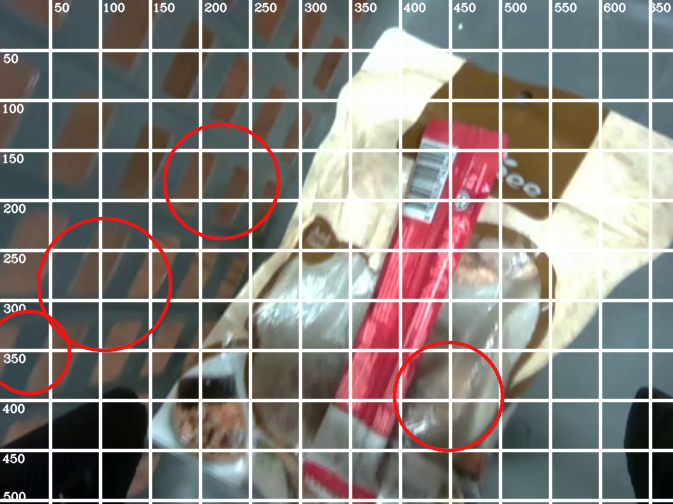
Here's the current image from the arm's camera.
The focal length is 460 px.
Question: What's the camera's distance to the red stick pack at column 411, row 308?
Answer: 17.9 cm

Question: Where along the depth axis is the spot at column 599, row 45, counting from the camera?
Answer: 18.8 cm

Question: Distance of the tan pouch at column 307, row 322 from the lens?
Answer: 20.9 cm

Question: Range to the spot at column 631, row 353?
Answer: 17.6 cm

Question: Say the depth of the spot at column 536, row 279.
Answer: 17.4 cm

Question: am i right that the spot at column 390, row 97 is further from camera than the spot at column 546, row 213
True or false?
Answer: true

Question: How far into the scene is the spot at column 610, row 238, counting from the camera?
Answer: 16.8 cm

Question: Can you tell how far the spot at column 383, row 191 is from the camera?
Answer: 19.9 cm

